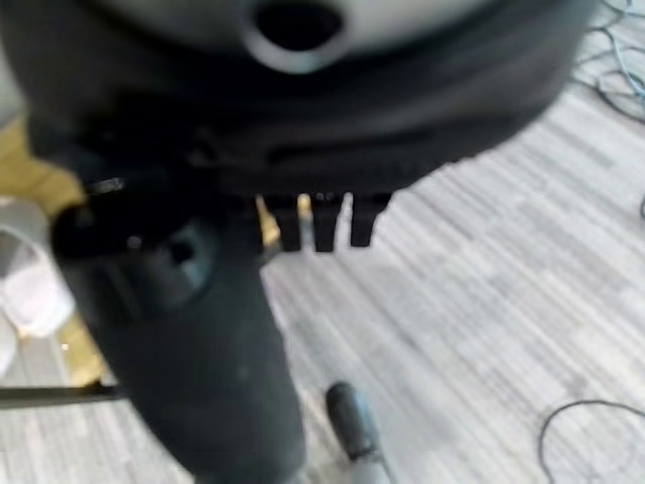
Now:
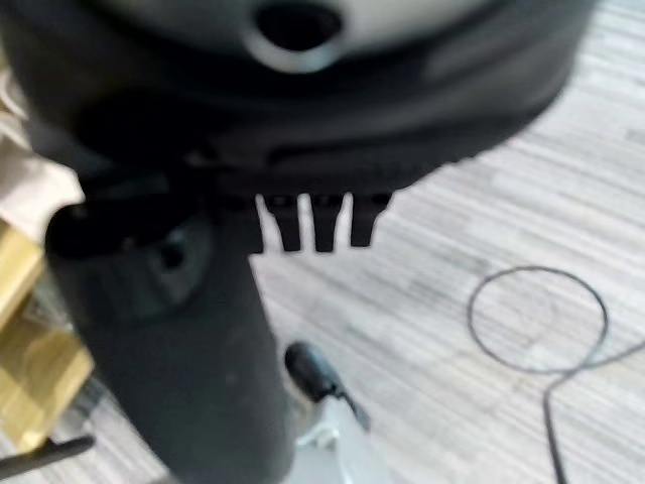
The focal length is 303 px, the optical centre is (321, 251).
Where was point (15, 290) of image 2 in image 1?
hidden
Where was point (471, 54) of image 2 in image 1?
on the gripper
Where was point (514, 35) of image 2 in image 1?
on the gripper
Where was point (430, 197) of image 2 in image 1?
[541, 284]
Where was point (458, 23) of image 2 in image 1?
on the gripper
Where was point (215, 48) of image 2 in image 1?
on the gripper
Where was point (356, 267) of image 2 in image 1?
[433, 328]
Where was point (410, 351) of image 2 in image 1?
[465, 441]
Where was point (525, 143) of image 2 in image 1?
out of view
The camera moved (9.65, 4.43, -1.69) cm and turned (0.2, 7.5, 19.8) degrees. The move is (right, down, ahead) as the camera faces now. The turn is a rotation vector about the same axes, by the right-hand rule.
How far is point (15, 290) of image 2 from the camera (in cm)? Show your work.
Match in image 1: hidden, so can't triangulate
Estimated depth ~ 34.8 cm
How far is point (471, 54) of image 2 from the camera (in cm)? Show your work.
Match in image 1: it moves with the camera, so can't triangulate
Estimated depth ~ 4.4 cm
